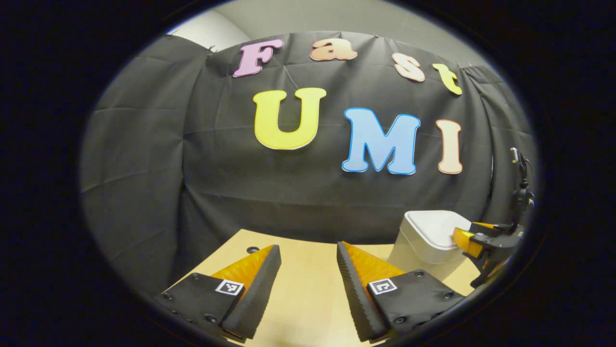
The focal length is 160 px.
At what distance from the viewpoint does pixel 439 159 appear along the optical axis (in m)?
0.630

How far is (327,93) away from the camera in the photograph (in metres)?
0.666

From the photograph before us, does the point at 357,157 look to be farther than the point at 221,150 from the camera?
No

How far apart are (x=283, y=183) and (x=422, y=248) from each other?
65.6cm

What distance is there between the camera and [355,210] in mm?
729

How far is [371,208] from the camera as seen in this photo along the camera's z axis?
28.27 inches

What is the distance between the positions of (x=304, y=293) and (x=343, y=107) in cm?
89.4

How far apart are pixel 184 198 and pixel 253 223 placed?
0.547m

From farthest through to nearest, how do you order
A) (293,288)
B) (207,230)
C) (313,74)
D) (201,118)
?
1. (207,230)
2. (201,118)
3. (313,74)
4. (293,288)

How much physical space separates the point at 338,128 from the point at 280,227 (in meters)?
0.653

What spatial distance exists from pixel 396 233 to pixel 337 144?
65.1 centimetres

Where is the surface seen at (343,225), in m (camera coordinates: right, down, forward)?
(0.192, 0.285, 0.747)

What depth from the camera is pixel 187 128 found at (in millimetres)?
782

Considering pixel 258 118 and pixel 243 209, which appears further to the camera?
pixel 243 209

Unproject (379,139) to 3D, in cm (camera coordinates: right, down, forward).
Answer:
(35.4, -20.7, 66.7)

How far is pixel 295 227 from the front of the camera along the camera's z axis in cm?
78.2

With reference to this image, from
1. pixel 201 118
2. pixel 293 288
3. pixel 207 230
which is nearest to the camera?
pixel 293 288

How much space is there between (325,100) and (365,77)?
293mm

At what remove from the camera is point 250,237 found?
27.99 inches

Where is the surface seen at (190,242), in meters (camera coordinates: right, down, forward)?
(-0.865, 0.553, 0.808)

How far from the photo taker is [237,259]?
513 mm

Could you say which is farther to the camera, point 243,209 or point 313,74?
point 243,209

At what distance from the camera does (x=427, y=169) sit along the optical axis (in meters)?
0.649
